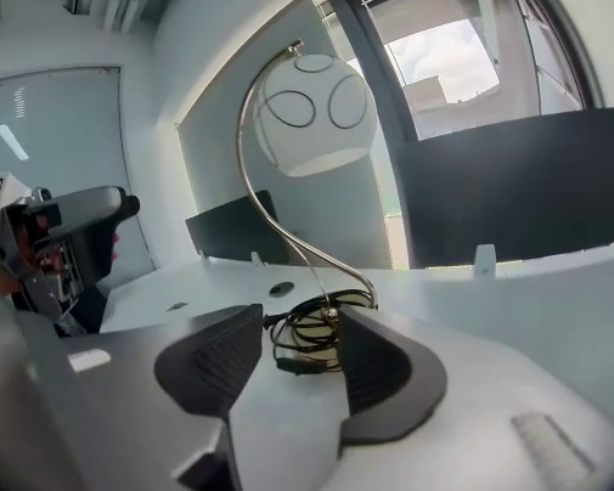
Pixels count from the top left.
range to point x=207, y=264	84.6 centimetres
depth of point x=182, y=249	116.4 centimetres
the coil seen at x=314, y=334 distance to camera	25.7 centimetres
